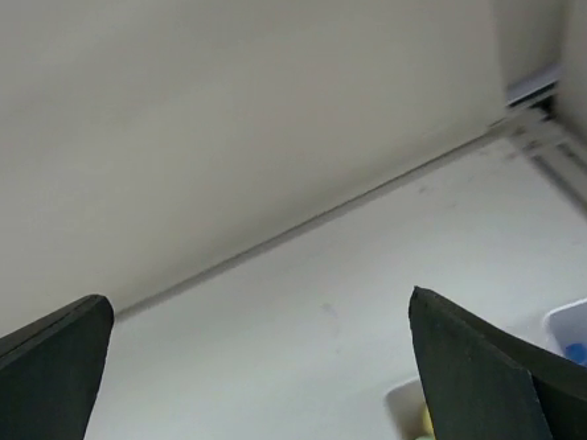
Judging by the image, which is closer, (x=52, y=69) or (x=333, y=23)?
(x=52, y=69)

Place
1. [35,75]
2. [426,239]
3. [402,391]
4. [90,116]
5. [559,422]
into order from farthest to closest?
1. [426,239]
2. [90,116]
3. [35,75]
4. [402,391]
5. [559,422]

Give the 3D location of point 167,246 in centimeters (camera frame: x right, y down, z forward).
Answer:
(-15.6, 3.3, 64.1)

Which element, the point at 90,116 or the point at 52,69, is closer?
the point at 52,69

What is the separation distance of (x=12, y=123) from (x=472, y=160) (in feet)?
1.604

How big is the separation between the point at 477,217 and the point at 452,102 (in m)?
0.140

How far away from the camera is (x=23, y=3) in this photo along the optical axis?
0.430 m

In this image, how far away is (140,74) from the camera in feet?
1.617

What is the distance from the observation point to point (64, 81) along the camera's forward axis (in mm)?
480

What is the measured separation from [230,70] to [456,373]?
44.9 centimetres

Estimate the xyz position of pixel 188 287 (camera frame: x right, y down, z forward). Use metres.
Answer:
(-0.135, 0.087, 0.667)

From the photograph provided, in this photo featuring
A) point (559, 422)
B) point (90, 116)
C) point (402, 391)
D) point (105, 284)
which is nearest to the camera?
point (559, 422)

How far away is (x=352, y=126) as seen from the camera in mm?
588

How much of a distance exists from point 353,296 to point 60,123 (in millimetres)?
343

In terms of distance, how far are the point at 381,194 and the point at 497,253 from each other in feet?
0.533

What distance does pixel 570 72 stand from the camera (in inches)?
23.64

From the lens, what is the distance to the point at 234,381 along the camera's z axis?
1.768 ft

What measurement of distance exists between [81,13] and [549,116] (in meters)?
0.523

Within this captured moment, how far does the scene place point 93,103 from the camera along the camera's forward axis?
0.500 metres

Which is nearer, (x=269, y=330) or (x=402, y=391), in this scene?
(x=402, y=391)

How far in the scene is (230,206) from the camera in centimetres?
62.2

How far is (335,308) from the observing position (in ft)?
1.801

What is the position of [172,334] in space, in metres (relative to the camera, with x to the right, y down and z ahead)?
(-0.145, 0.138, 0.619)
